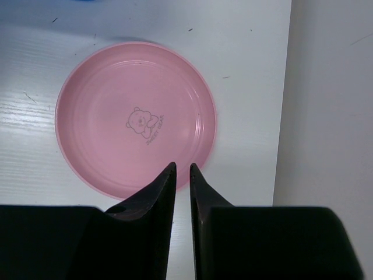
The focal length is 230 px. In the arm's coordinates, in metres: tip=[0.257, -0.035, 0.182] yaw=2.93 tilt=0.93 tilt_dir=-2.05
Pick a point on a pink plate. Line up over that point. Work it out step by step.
Pink plate: at (140, 117)
Going straight down, the gripper lands at: (146, 154)
Gap right in the picture ≈ -0.009 m
Gap up in the picture ≈ 0.049 m
Picture right, in the arm's axes = (cos(yaw), sin(yaw)) = (cos(2.93), sin(2.93)) = (-0.978, 0.210)
Picture up, in the arm's axes = (-sin(yaw), cos(yaw)) = (-0.210, -0.978)
Move = gap right × picture right + gap up × picture up = -0.009 × (-0.978, 0.210) + 0.049 × (-0.210, -0.978) = (-0.001, -0.050) m
Goal = tip + move = (0.257, -0.035) + (-0.001, -0.050) = (0.256, -0.085) m
Length of the move = √((-0.001)² + (-0.050)²) = 0.050 m
Lined up before the move (within 0.02 m)? 0.050 ≥ 0.02, so no
